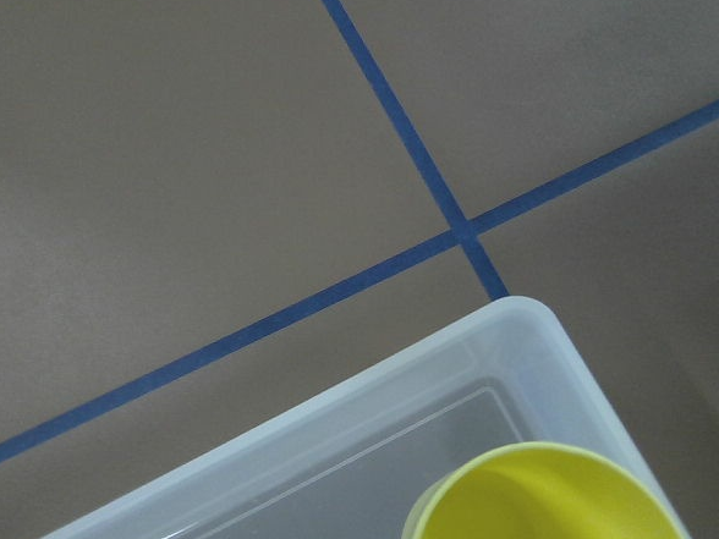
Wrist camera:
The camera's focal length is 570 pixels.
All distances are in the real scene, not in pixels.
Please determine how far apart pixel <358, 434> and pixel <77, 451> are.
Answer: Approx. 13.9 cm.
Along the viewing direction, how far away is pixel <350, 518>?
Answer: Approx. 25.6 cm.
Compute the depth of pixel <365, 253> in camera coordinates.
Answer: Approx. 29.3 cm.
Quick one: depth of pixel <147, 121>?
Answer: Approx. 33.7 cm.
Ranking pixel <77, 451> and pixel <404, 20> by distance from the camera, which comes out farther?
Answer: Pixel <404, 20>.
